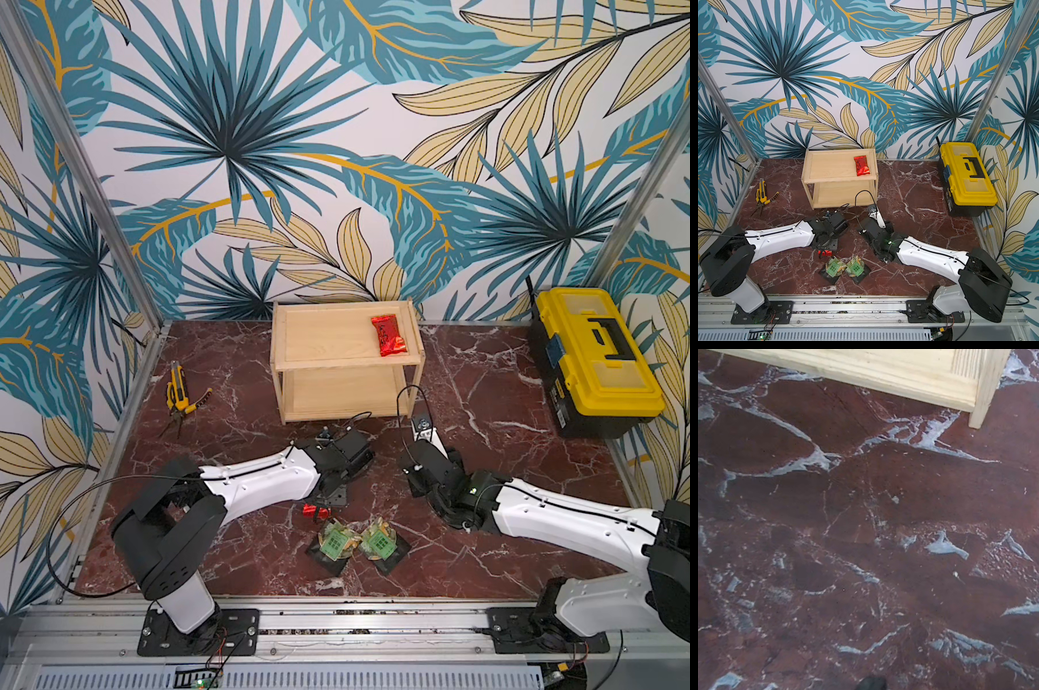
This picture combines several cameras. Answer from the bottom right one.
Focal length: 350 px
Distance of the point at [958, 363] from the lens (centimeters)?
22.6 centimeters.
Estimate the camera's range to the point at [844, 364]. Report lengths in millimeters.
229 millimeters.
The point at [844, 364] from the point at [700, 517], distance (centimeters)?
11.4 centimeters.
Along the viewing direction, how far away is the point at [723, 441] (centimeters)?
24.4 centimeters.
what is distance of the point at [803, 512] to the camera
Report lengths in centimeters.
22.7 centimeters.
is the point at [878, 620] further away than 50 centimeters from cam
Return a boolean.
False
